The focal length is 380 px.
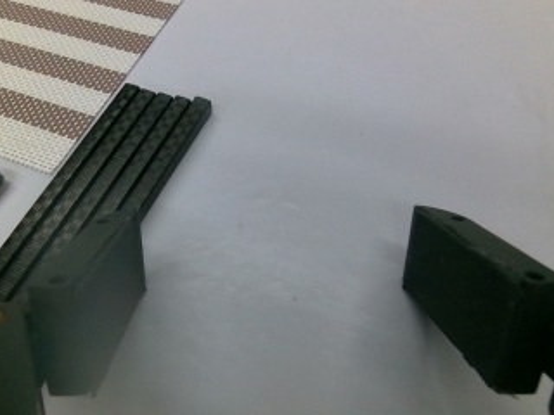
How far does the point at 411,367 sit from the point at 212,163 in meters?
0.081

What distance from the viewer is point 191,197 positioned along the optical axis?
0.114 meters

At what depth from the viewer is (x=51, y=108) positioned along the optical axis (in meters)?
0.127

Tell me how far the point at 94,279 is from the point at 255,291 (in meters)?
0.048

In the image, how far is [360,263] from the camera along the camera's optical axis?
0.357 ft

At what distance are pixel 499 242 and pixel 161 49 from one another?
0.132 metres

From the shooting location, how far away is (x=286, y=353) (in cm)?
9.5

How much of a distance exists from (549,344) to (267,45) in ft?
0.431

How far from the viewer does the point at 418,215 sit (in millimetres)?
88

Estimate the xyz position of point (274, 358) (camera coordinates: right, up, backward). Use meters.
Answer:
(-0.001, -0.038, -0.094)

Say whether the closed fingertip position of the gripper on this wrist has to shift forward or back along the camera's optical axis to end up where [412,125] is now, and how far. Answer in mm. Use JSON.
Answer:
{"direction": "forward", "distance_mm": 23}

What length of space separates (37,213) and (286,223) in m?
0.073

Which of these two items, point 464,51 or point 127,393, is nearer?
point 127,393

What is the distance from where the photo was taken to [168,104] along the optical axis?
12.5 cm

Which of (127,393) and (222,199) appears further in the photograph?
(222,199)

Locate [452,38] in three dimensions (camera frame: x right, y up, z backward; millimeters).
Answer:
(71, 69, -160)

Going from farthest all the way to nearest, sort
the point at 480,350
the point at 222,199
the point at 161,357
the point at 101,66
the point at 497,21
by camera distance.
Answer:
the point at 497,21 > the point at 101,66 > the point at 222,199 > the point at 161,357 > the point at 480,350

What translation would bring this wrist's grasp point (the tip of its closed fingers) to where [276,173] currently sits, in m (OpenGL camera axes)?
(0.001, 0.019, -0.008)

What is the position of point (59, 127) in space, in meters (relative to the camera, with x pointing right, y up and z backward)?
(-0.075, 0.028, -0.123)

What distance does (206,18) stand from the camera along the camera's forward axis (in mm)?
157

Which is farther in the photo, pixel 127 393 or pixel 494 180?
pixel 494 180

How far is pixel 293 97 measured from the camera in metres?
0.138

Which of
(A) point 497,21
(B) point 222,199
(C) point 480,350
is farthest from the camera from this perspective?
(A) point 497,21

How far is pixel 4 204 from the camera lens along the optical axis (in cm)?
10.8

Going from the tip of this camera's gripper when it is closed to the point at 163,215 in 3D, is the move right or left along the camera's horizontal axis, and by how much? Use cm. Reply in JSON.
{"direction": "left", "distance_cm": 3.2}

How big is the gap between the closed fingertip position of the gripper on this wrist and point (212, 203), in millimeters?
20

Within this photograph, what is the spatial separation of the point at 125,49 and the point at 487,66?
0.467ft
